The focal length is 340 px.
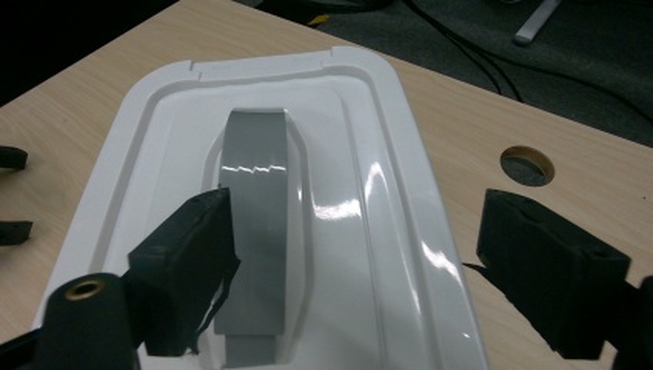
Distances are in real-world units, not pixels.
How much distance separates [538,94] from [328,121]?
1.372 m

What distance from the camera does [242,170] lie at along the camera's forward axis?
0.418ft

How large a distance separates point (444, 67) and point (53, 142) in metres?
1.359

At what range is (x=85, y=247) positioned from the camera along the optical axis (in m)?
0.153

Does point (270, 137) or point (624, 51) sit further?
point (624, 51)

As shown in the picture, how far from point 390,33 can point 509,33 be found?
1.729ft

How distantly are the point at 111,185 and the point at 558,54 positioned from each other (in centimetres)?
172.0

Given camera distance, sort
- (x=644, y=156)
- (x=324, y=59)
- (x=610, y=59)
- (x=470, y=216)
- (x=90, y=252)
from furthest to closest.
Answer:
(x=610, y=59)
(x=644, y=156)
(x=470, y=216)
(x=324, y=59)
(x=90, y=252)

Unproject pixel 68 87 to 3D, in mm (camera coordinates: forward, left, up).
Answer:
(421, 326, 126)

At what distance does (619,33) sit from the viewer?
1.449 m

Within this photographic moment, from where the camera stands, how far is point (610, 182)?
0.306 meters

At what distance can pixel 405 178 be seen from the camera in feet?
0.536

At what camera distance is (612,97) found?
1.236m

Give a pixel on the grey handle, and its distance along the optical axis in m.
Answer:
(254, 224), 0.120 m

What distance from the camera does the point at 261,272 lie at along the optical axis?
0.392 ft

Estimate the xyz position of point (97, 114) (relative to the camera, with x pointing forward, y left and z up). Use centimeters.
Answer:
(39.0, 26.7, 8.4)

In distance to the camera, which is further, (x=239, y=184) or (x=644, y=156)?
(x=644, y=156)

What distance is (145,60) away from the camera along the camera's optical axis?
444mm
